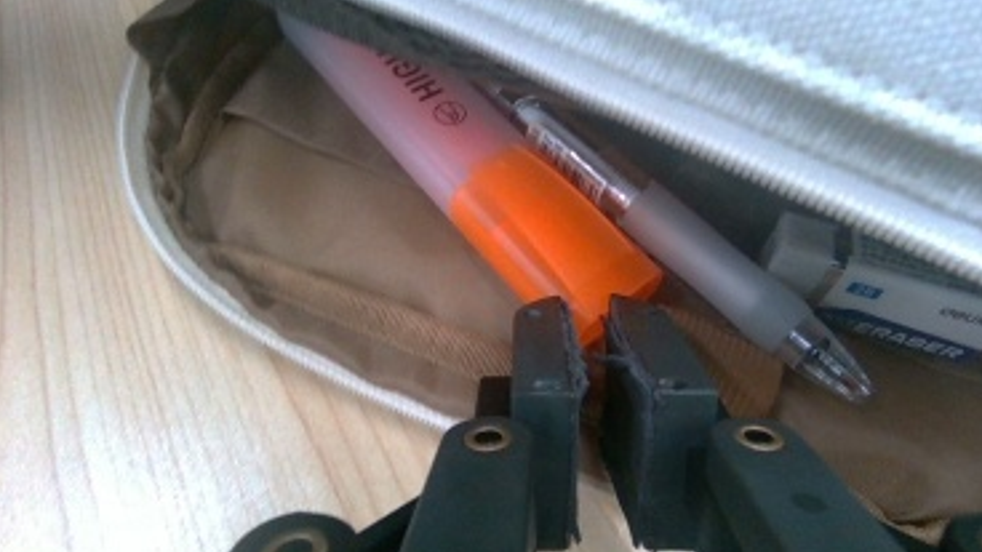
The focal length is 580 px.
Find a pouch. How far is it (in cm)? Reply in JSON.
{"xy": [294, 228], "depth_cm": 13.2}
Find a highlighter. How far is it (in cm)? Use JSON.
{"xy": [551, 244], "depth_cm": 9.8}
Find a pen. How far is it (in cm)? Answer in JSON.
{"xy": [751, 297], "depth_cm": 9.1}
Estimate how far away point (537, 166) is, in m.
0.104
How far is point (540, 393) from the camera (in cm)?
7.2
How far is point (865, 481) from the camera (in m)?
0.105
